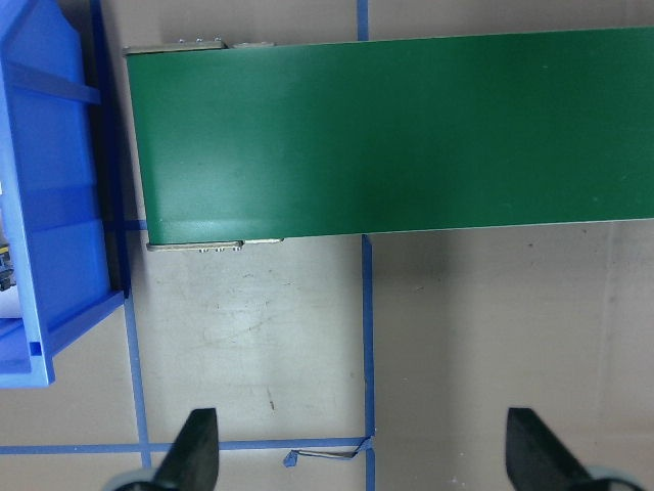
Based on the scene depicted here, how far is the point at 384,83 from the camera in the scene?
0.374 metres

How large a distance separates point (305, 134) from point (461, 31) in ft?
0.594

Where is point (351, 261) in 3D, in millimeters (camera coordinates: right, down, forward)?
(21, 14, 470)

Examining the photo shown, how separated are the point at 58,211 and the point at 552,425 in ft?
1.703

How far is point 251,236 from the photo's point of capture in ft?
1.295

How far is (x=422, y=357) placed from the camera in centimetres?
48.8

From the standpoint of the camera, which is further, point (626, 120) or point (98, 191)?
point (98, 191)

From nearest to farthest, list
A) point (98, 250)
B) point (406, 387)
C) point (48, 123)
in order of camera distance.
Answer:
point (48, 123) → point (98, 250) → point (406, 387)

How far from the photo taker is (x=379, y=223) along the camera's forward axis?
1.286ft

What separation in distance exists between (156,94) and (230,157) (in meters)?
0.074

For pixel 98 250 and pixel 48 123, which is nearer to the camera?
pixel 48 123

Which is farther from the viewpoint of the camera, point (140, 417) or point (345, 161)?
point (140, 417)

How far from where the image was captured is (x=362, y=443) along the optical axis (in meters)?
0.504

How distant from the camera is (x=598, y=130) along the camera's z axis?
14.96 inches

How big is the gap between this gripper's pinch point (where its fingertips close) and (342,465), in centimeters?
39.3

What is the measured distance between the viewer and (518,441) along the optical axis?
136 millimetres

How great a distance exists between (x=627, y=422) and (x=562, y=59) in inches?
15.11

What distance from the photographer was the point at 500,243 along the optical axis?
0.466 metres

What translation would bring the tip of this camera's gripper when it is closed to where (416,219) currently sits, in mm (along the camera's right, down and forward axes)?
(59, -81, 231)

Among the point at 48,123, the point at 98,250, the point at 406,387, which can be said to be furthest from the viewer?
the point at 406,387

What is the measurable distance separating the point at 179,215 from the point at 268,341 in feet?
0.544

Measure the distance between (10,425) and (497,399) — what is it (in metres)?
0.516

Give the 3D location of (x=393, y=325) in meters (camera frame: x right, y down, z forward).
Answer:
(0.065, 0.080, 0.482)

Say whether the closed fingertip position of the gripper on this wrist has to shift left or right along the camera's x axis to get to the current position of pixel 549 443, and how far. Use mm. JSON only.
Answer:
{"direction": "right", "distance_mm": 44}

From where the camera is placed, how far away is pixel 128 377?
0.492 m

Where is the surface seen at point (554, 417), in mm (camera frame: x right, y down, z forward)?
(238, 181, 502)

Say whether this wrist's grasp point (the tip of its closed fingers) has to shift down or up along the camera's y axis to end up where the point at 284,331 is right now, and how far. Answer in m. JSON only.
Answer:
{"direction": "down", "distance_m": 0.029}
